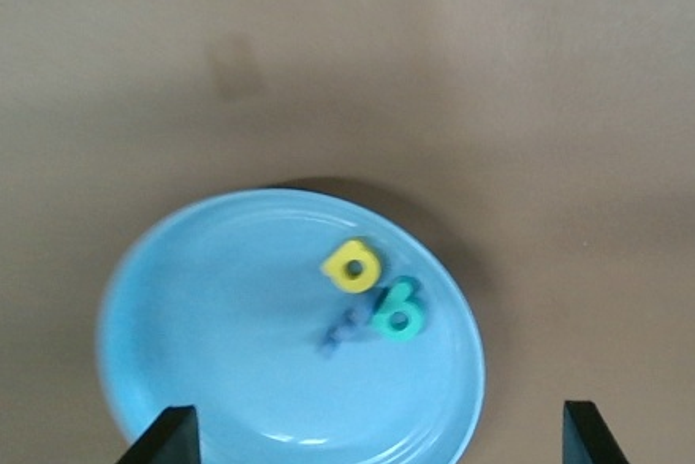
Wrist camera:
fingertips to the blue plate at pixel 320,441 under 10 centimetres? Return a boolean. false
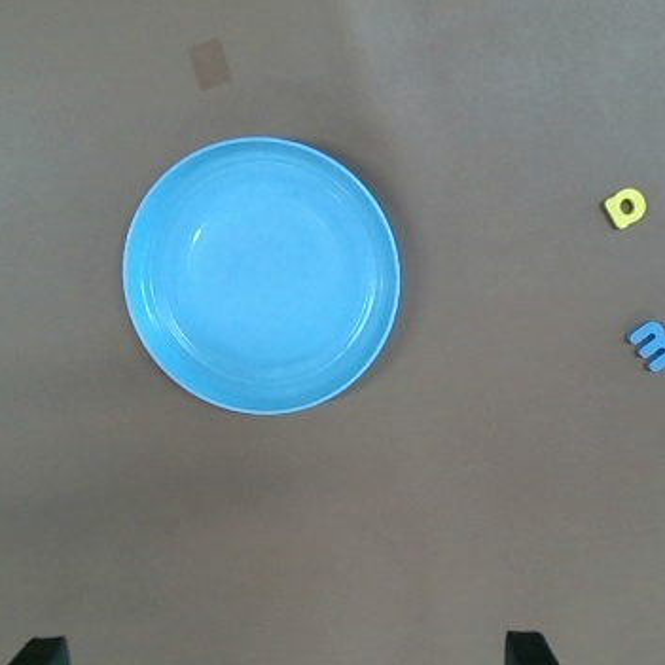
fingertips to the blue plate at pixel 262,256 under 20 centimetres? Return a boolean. false
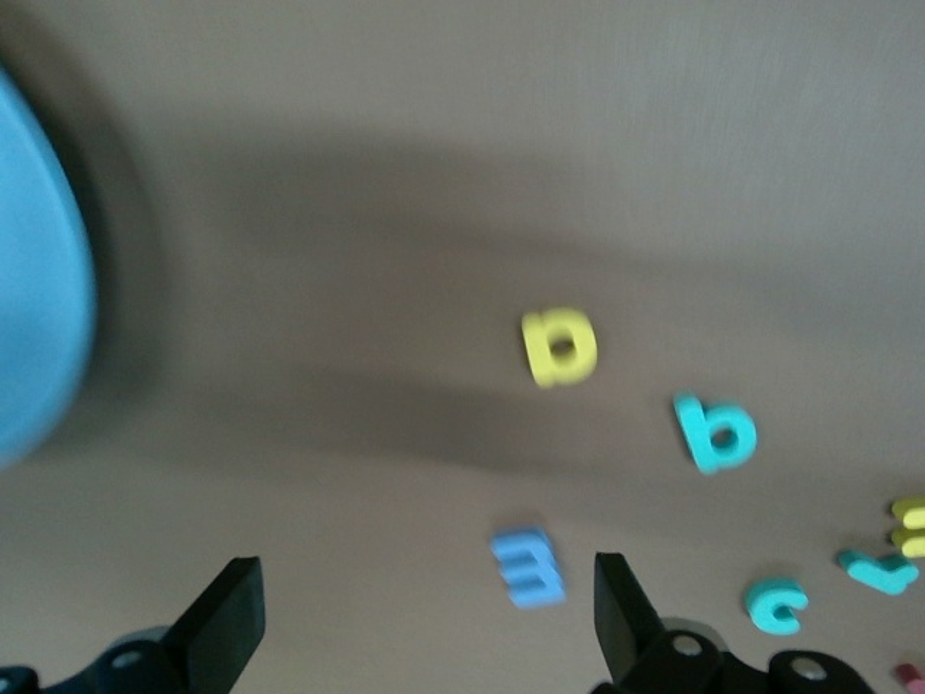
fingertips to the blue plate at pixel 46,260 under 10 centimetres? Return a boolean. false
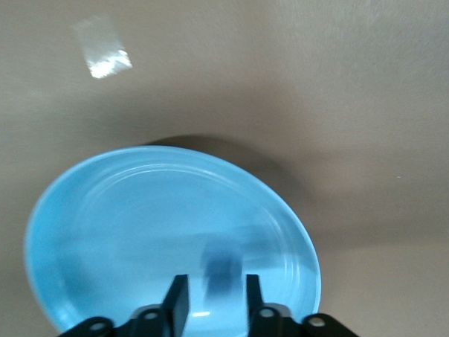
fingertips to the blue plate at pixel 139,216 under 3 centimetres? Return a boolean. false
